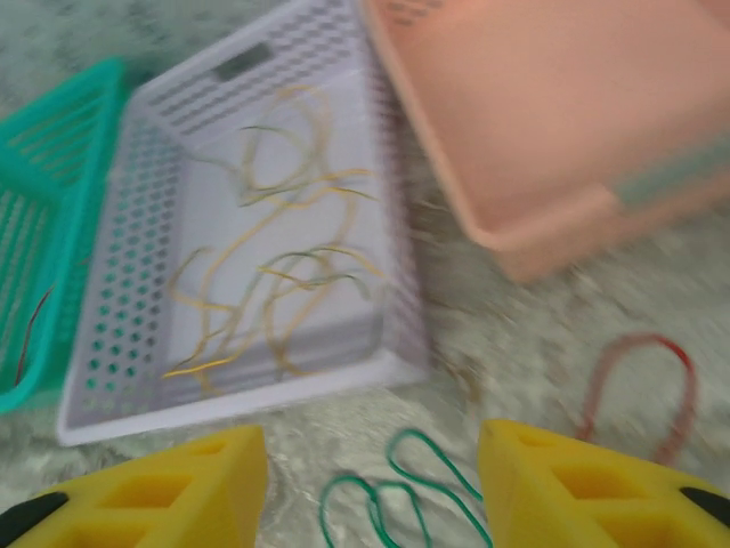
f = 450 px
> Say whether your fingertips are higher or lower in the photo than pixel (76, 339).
lower
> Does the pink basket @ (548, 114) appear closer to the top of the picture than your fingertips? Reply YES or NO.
YES
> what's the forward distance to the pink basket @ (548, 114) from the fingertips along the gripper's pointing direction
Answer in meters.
0.270
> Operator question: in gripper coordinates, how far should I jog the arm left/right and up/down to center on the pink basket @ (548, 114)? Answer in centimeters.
right by 13.2, up by 4.0
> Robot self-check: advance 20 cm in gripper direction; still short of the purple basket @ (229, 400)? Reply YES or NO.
NO
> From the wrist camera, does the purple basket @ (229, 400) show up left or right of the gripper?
left
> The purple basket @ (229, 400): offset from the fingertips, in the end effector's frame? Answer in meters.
left by 0.076, down by 0.096, forward by 0.124
